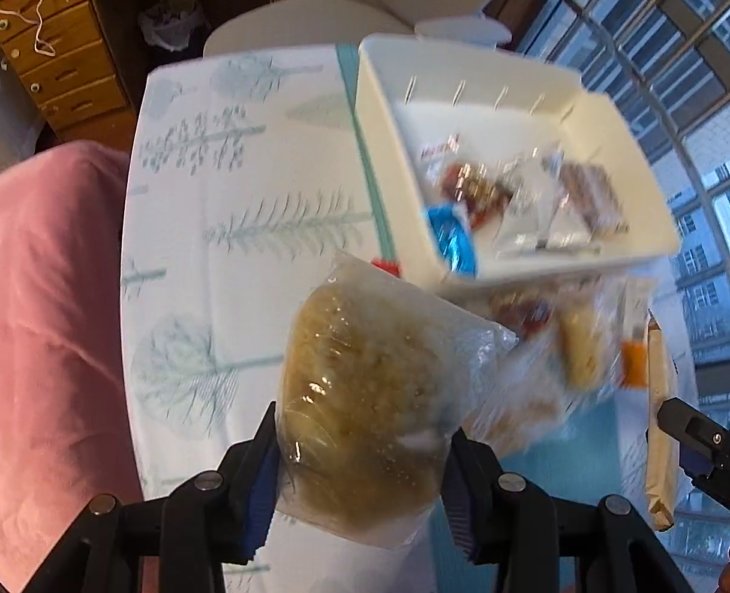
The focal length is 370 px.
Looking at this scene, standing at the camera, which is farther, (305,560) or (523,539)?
(305,560)

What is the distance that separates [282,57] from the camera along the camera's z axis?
37.0cm

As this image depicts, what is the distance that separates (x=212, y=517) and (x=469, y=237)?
287 millimetres

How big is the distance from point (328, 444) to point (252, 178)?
279 millimetres

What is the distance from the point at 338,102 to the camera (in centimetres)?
36.0

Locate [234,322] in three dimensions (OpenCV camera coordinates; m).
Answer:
(-0.102, 0.019, 0.277)

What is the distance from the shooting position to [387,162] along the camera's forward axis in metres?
0.279

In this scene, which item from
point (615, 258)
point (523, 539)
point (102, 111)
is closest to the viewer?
point (523, 539)

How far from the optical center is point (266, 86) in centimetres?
35.3

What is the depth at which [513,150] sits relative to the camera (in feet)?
1.252

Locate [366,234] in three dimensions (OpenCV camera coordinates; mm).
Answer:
(2, -54, 320)

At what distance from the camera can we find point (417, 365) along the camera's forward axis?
0.105 m

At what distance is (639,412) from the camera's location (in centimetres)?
32.1

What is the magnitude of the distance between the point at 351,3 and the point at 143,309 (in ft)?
2.884

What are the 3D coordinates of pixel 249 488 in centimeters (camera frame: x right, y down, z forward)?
(-2.7, 4.5, 7.5)

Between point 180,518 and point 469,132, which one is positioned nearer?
point 180,518

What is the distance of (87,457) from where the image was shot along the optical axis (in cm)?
34.8

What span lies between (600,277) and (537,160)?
0.489 ft

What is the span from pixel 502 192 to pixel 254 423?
0.950ft

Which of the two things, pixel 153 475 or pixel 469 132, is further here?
pixel 469 132

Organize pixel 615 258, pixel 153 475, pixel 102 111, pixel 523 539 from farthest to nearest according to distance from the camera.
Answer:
1. pixel 102 111
2. pixel 615 258
3. pixel 153 475
4. pixel 523 539

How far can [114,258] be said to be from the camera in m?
0.487

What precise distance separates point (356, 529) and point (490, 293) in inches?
8.57
